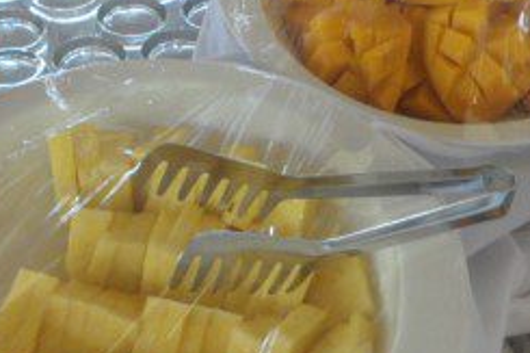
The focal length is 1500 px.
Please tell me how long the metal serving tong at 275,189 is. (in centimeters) Along its longest axis, the metal serving tong at 275,189 measures 19.0 cm.
